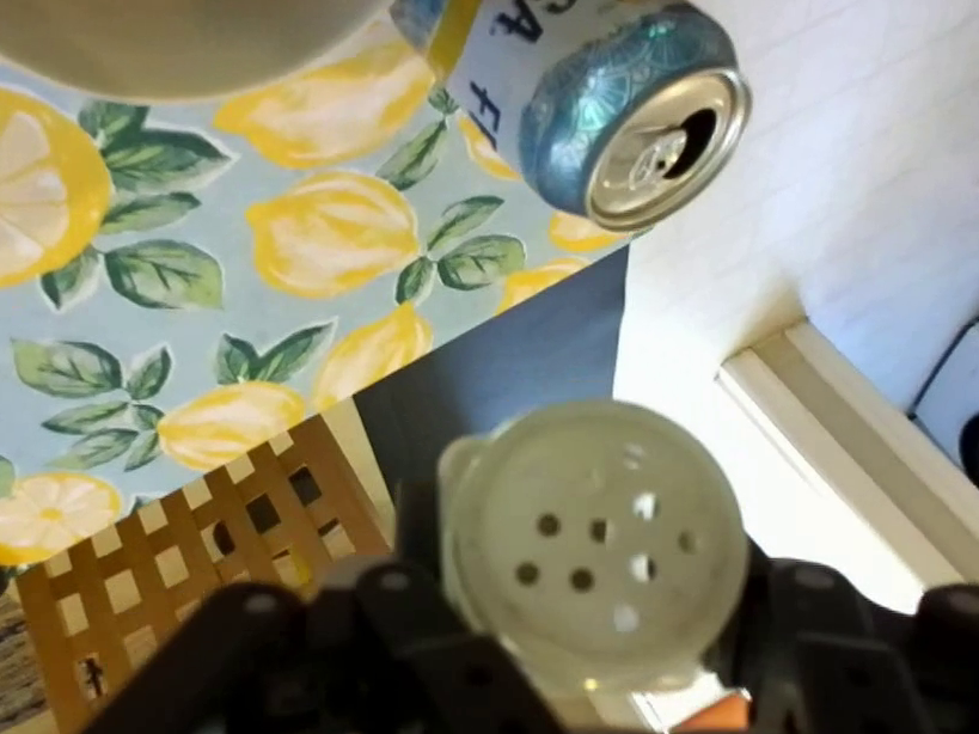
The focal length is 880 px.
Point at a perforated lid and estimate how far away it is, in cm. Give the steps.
Location: (593, 533)
Edge pixels: (445, 553), (744, 539)
Apparent size = sqrt((744 - 445)**2 + (553 - 539)**2) = 299 px
True size ~ 4.6 cm
Distance from the camera = focal length * true size / apparent size = 880 * 4.6 / 299 = 13.5 cm
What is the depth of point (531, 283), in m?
0.478
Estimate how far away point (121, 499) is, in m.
0.455
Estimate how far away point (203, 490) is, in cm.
89.4
